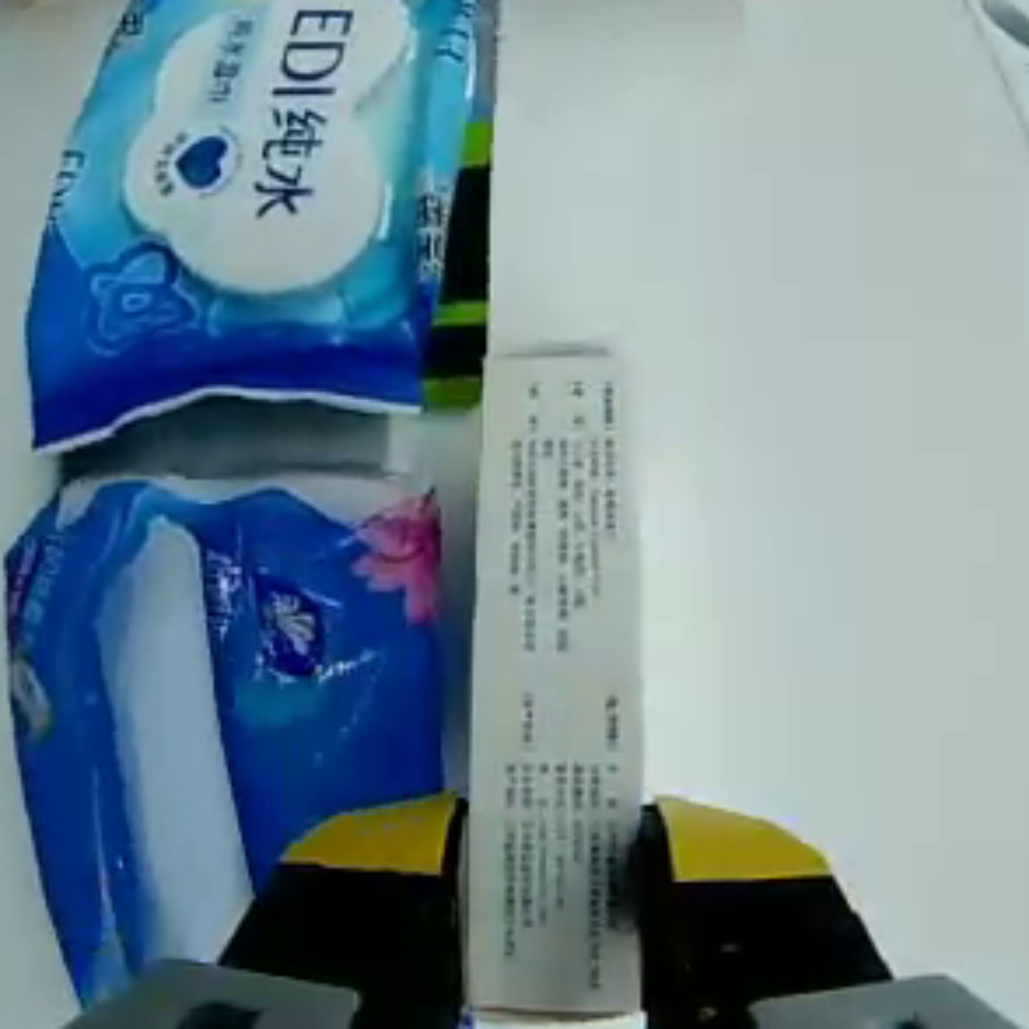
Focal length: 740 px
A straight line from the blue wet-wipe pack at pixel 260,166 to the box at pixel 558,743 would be 15.0 centimeters long.
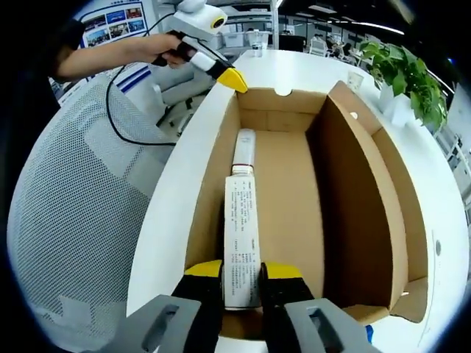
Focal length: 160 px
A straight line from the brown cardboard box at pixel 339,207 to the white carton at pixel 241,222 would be 13.0 centimeters long.
